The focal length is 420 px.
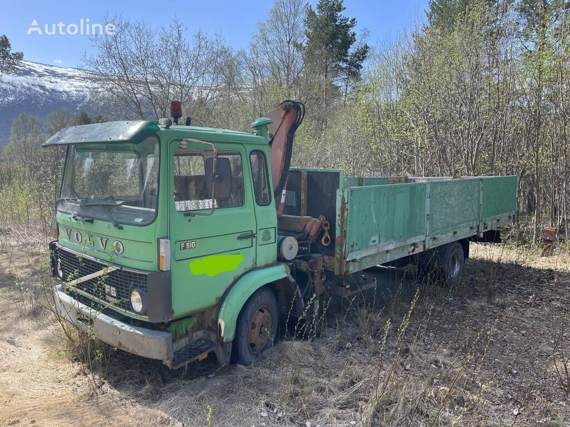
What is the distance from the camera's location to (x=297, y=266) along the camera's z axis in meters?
4.53

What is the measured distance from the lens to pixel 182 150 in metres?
3.54

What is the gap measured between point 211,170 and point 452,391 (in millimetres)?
2717

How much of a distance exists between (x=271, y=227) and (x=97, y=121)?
16.9 metres

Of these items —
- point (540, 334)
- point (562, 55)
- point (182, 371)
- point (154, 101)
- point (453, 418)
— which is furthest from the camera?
point (154, 101)

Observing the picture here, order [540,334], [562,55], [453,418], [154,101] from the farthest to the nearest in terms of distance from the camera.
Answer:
[154,101]
[562,55]
[540,334]
[453,418]

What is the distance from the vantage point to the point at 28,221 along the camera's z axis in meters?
10.7

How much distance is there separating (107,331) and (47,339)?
1816mm

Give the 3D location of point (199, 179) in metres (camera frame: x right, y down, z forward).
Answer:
(-0.75, -0.29, 3.66)

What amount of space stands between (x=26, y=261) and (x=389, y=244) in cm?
694

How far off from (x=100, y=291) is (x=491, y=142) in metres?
11.0

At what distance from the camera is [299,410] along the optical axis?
3.24 metres

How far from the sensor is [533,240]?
1008 cm

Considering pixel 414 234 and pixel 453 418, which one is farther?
pixel 414 234

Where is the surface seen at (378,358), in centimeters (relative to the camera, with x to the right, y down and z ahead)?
(94, 146, 420)

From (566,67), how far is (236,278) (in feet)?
29.8

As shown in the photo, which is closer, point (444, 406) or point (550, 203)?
point (444, 406)

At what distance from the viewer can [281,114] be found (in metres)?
4.85

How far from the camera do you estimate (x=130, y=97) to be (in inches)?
597

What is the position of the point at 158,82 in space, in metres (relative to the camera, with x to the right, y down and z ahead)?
(-4.59, -4.78, 15.26)

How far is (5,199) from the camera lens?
36.9 feet

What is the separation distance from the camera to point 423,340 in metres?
4.73

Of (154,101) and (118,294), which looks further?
(154,101)
